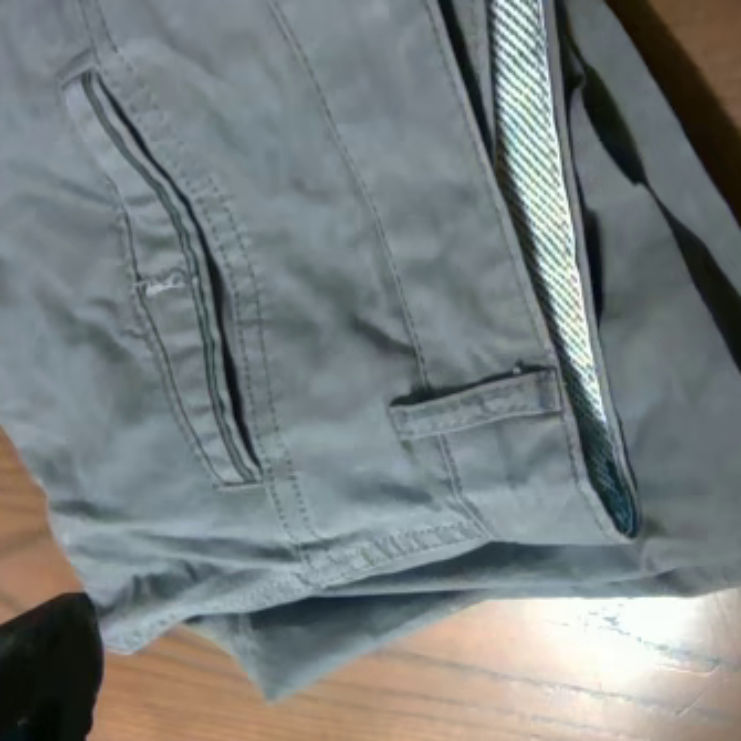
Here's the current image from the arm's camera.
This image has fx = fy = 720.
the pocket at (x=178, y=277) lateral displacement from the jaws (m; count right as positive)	-0.087
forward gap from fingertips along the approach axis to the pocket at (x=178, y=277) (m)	0.147
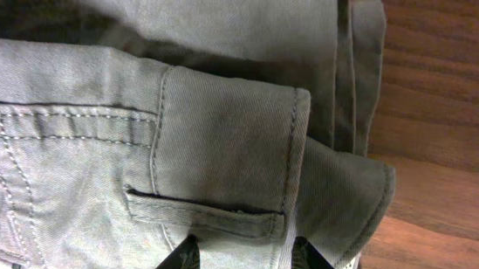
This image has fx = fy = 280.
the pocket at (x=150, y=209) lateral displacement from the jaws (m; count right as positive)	-0.030
